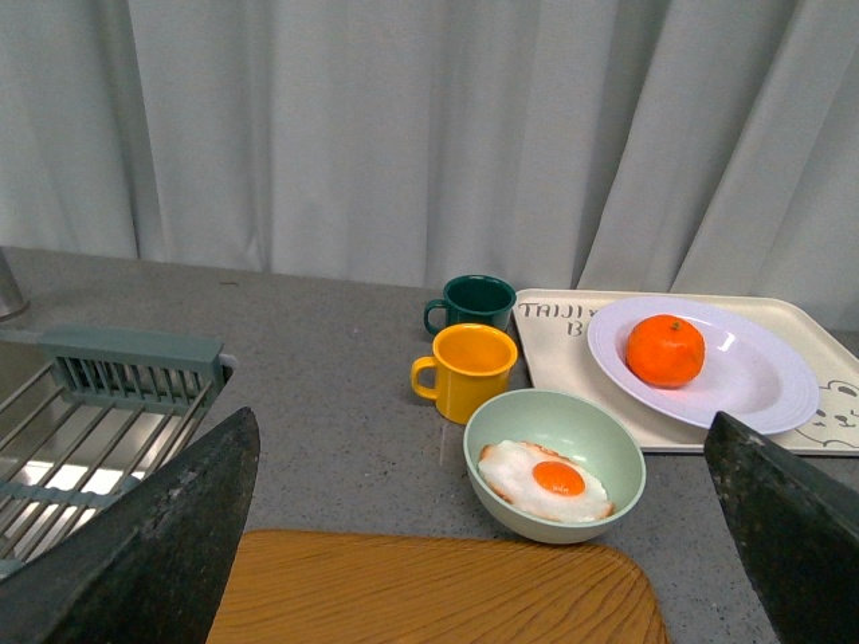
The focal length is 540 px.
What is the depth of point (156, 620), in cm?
6.9
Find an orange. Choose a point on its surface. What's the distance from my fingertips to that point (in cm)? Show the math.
Where the fingertips would meet: pixel (483, 427), depth: about 10.2 cm
Orange: pixel (666, 349), depth: about 51.4 cm
Ahead = object depth - fingertip depth = 51.4 - 10.2 = 41.2 cm
Right of the fingertips: about 21.9 cm
Down from the fingertips: about 0.1 cm
Straight-line distance = sqrt(ahead^2 + right^2 + down^2) = sqrt(41.2^2 + 21.9^2 + 0.1^2) = 46.7 cm
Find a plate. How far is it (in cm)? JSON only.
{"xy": [753, 379], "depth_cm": 57.1}
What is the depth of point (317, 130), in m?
0.602
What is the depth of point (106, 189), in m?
0.674
